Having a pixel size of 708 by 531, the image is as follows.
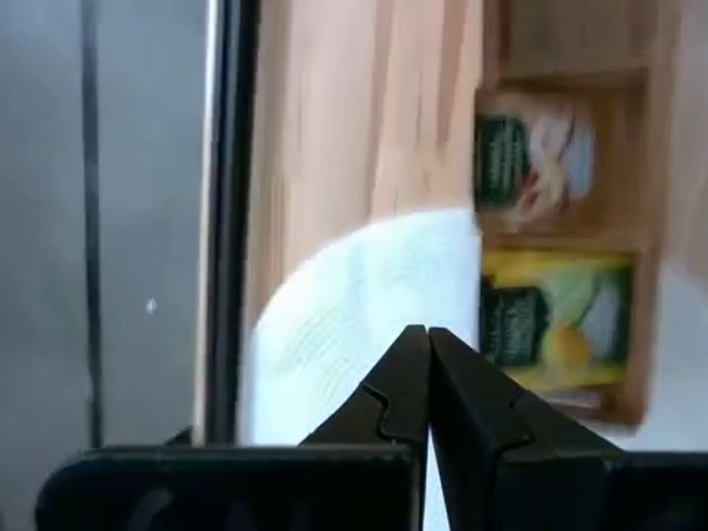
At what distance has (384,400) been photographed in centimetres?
6.9

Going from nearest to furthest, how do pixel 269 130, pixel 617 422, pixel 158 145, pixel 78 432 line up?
pixel 617 422 < pixel 269 130 < pixel 158 145 < pixel 78 432

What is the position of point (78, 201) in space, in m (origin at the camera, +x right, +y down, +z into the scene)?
(-0.993, -0.232, 1.805)

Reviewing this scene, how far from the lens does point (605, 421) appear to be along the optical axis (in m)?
0.197

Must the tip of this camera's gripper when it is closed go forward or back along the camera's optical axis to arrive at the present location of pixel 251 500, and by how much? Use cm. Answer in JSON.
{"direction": "back", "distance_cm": 7.2}

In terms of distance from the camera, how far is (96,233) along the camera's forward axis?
1797 mm

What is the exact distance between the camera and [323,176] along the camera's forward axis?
0.312 meters

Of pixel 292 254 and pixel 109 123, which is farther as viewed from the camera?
pixel 109 123

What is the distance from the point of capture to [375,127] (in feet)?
0.950

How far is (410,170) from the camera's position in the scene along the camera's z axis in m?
0.284

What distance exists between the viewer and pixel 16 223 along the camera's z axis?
1.972 m

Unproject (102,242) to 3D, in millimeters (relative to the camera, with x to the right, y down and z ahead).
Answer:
(-903, -82, 1792)

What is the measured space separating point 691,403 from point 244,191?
0.302 meters

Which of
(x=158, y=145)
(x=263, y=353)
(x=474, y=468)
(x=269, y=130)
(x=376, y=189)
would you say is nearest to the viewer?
(x=474, y=468)

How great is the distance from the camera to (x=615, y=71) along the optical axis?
0.196 metres

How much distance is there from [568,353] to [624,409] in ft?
0.108

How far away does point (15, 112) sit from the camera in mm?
1856

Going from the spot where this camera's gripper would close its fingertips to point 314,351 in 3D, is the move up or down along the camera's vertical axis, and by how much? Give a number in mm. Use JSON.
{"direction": "down", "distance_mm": 40}

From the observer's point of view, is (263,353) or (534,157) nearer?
(534,157)

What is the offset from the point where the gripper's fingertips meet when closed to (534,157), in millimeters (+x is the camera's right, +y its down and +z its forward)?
(61, -68, 96)

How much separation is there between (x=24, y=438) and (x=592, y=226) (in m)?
2.700

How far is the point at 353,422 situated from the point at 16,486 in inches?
116.79

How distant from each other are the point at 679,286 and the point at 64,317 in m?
2.181

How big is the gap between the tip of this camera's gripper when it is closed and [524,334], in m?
0.123

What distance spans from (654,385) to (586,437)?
0.748 ft

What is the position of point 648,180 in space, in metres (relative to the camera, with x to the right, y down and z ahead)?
(0.128, -0.037, 0.198)

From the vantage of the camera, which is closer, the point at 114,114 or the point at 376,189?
the point at 376,189
